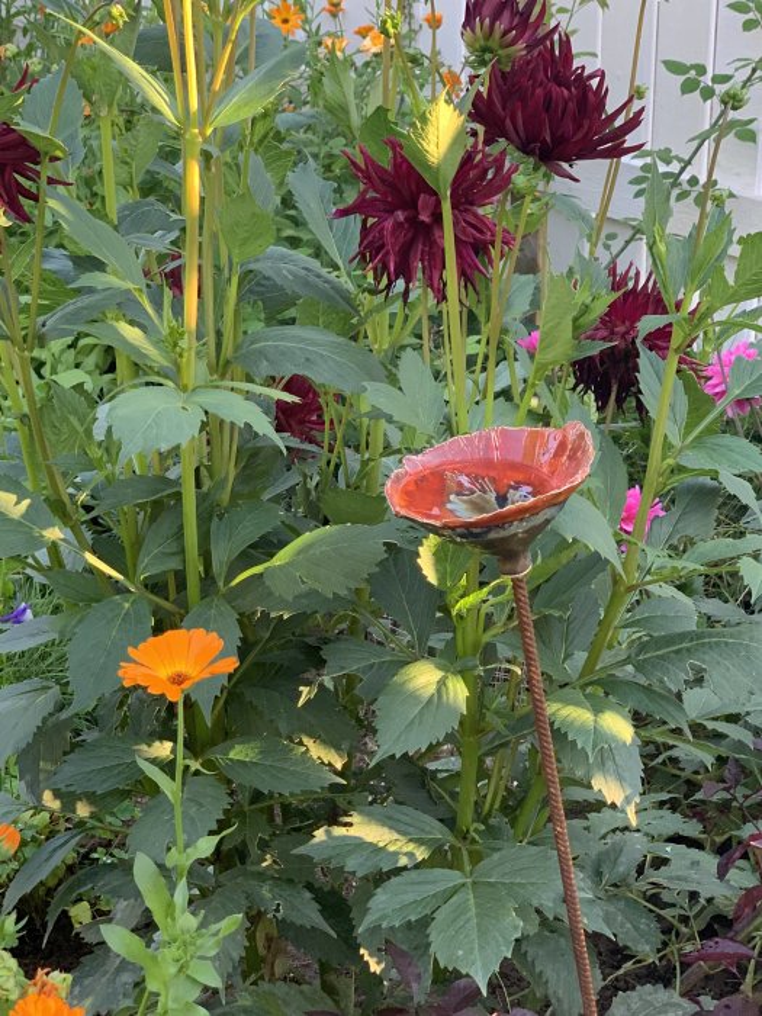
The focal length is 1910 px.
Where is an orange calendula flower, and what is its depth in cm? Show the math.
Pixel: (176, 662)
Opposite edges: (119, 675), (234, 656)
Size in pixels = sqrt((234 - 119)^2 + (675 - 656)^2) = 117 px
Physical size: about 8.0 cm
Depth = focal length * physical size / size in pixels = 1910 * 8.0 / 117 = 130.6 cm
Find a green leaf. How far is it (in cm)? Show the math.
Pixel: (378, 839)
Opposite edges: (295, 851), (449, 830)
Size in pixels = sqrt((449 - 295)^2 + (851 - 830)^2) = 155 px
Physical size: about 12.8 cm
Depth = focal length * physical size / size in pixels = 1910 * 12.8 / 155 = 157.7 cm
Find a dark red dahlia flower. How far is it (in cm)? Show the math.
Pixel: (420, 216)
Opposite edges: (337, 216), (508, 185)
Size in pixels = sqrt((508 - 337)^2 + (216 - 185)^2) = 174 px
Physical size: about 13.8 cm
Depth = focal length * physical size / size in pixels = 1910 * 13.8 / 174 = 151.5 cm
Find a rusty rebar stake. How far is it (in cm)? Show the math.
Pixel: (555, 793)
Opposite edges: (515, 575), (590, 1015)
Size in pixels = sqrt((590 - 515)^2 + (1015 - 575)^2) = 446 px
Physical size: about 30.8 cm
Depth = focal length * physical size / size in pixels = 1910 * 30.8 / 446 = 131.9 cm
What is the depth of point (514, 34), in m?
1.522
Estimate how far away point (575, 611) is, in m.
1.651
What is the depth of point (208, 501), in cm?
164.7
